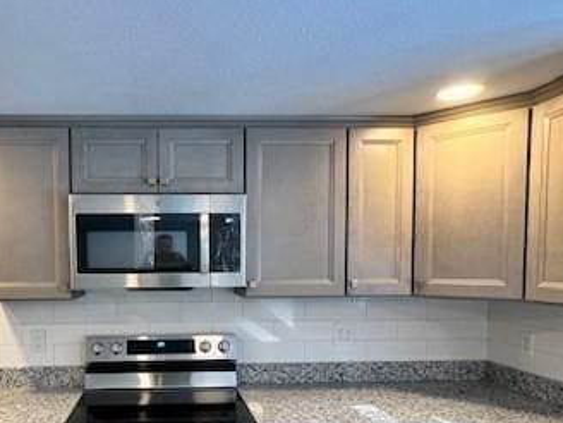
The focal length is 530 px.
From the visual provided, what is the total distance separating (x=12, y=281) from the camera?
213cm

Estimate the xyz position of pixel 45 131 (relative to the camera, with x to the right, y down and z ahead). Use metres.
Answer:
(-1.01, -0.35, 2.21)

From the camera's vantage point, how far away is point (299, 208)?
2.46m

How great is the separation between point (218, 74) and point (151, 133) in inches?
22.4

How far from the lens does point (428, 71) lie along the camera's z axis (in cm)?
201

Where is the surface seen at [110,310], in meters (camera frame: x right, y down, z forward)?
(-0.84, 0.48, 2.49)

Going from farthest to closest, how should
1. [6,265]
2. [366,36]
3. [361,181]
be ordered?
[361,181] > [6,265] > [366,36]

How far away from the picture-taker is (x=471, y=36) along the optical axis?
5.73ft

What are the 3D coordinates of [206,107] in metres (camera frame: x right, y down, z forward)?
(-0.32, -0.42, 2.23)

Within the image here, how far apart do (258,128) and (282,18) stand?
951mm

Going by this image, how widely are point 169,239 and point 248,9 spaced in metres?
1.10

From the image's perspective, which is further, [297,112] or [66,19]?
[297,112]

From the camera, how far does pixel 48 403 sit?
2.11m

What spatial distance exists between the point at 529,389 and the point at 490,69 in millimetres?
1451

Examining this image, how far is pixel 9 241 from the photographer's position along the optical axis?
2141 mm

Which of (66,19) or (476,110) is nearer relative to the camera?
(66,19)

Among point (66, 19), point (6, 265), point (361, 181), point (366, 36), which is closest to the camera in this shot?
point (66, 19)

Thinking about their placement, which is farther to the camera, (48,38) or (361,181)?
(361,181)

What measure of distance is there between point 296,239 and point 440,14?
113 cm

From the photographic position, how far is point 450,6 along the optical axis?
152cm

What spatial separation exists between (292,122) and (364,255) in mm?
670

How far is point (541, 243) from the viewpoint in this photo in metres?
2.22

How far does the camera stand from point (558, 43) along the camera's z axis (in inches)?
73.0
